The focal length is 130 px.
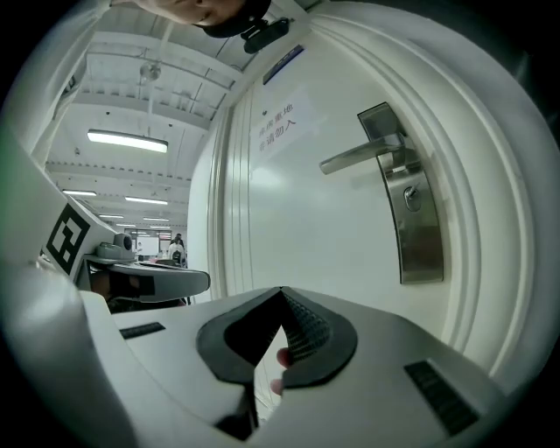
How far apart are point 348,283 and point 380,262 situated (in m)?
0.073

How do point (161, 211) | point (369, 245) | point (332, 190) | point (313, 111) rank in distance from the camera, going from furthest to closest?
point (161, 211) > point (313, 111) > point (332, 190) > point (369, 245)

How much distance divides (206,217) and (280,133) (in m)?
0.763

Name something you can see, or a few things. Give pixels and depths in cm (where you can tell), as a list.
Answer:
- plate (418,249)
- handle (360,156): 16.7 cm

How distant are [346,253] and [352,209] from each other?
8.3 centimetres

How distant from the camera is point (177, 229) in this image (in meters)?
4.534

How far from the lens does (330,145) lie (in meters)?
0.266

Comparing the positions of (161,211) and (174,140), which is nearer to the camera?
(174,140)

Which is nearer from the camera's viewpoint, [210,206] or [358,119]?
[358,119]

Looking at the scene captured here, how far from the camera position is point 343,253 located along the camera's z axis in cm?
24.0

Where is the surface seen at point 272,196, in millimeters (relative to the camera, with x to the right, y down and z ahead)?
(-27, -87, 408)

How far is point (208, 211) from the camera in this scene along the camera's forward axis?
30.73 inches

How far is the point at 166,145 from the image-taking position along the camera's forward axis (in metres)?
1.566

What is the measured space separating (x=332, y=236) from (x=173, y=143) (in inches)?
104.76

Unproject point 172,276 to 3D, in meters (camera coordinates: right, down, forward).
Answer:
(-0.113, 0.054, 0.111)

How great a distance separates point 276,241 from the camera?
1.258ft

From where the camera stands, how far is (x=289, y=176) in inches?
14.12

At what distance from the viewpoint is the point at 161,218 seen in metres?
4.046
